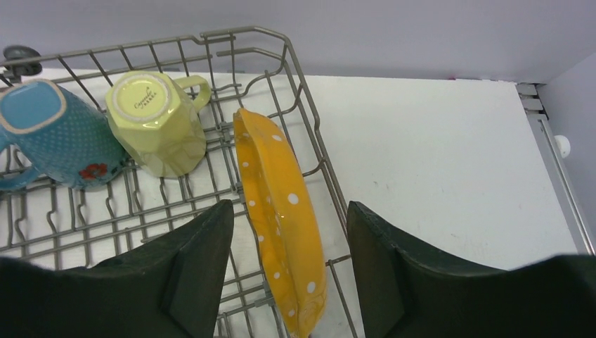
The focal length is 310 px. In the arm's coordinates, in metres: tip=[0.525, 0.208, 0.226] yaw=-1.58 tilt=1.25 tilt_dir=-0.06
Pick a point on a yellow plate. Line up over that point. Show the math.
Yellow plate: at (276, 193)
Where the gripper would land: (283, 218)
Error right in the image ≈ -0.004 m
Error up in the image ≈ 0.014 m
Image right, in the arm's axes = (cos(yaw), sin(yaw)) = (cos(-1.58), sin(-1.58)) = (-0.009, -1.000)
Image up, in the arm's axes = (-sin(yaw), cos(yaw)) = (1.000, -0.009)
Move = error right × image right + error up × image up = -0.004 × (-0.009, -1.000) + 0.014 × (1.000, -0.009) = (0.014, 0.004) m
Target = tip + move = (0.525, 0.208) + (0.014, 0.004) = (0.539, 0.212) m
Length of the move = √(0.014² + 0.004²) = 0.015 m
Already lined up (within 0.02 m)? 0.015 < 0.02, so yes
